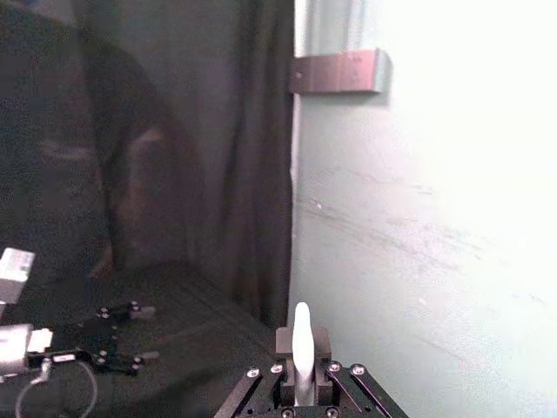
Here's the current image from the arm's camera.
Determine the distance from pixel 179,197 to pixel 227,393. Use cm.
55.4 cm

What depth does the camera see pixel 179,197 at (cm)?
93.9 cm

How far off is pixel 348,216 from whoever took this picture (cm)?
88.4 cm

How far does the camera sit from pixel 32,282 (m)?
0.808 m

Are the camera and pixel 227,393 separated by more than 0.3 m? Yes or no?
Yes

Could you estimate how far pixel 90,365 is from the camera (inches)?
17.4 in

